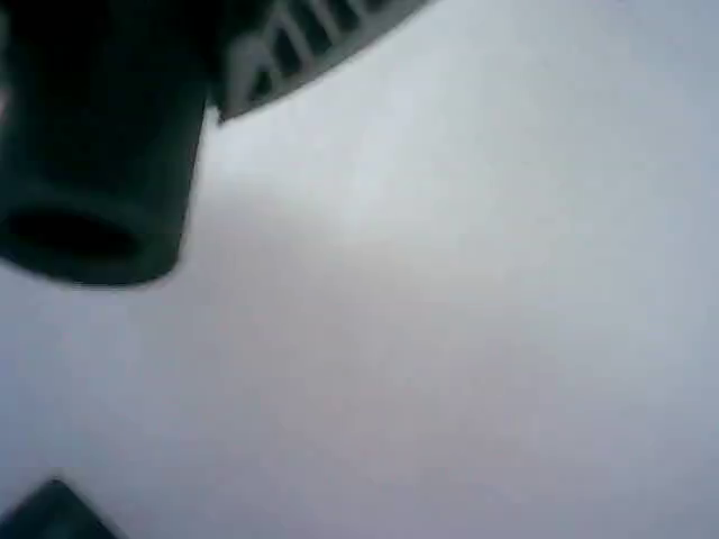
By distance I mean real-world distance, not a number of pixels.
Measured point to point, point 538,155 and point 676,484 are thirteen centimetres apart.
The distance from the camera to point 636,47 is fourteen centimetres.
The distance separating point 90,484 and point 636,47 is roughly twenty-three centimetres.
Along the camera's viewing axis, point 520,143 is fifteen centimetres out.
The distance from the camera to point 90,484 is nineteen centimetres.
